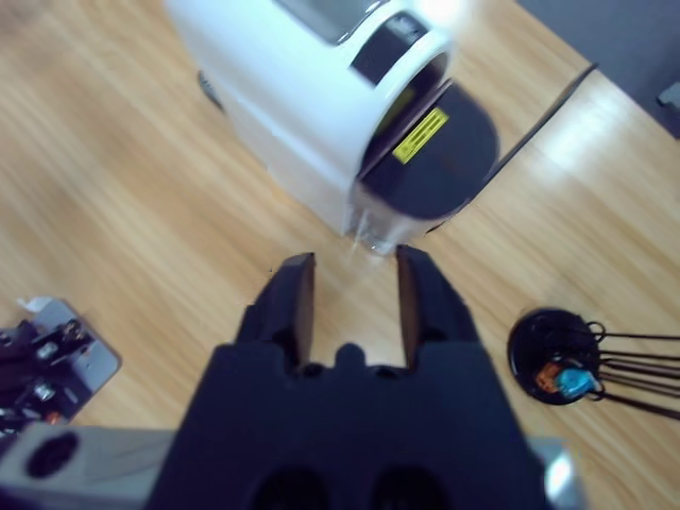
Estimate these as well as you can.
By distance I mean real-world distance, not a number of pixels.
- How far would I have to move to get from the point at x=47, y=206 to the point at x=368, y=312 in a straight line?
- roughly 15.9 in
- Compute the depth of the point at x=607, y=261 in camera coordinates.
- About 15.6 in.
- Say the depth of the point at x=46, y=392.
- I'd say 12.1 in.
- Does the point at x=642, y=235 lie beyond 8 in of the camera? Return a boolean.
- True
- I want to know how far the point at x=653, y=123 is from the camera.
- Approximately 16.7 in.
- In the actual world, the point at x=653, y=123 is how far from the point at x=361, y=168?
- Looks like 19.1 in.
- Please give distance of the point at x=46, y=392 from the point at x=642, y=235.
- I get 28.0 in.
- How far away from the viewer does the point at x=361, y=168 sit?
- 8.6 in.
